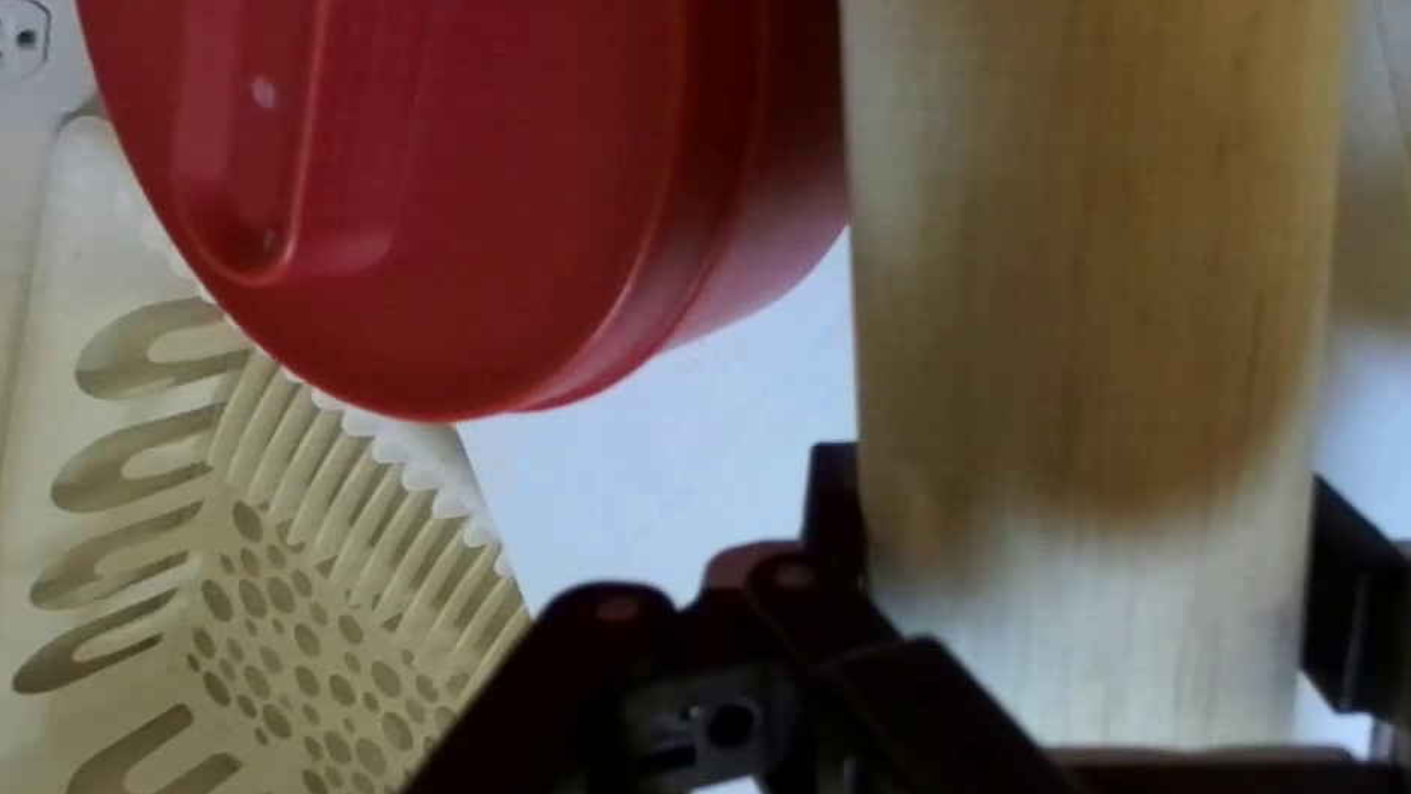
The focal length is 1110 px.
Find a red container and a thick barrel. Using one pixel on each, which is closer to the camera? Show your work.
Red container: at (451, 120), depth ≈ 15.1 cm
Thick barrel: at (1085, 194), depth ≈ 10.9 cm
Depths: 10.9 < 15.1
Answer: thick barrel
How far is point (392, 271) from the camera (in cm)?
16.4
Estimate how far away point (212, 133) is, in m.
0.160
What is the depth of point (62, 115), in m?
0.408
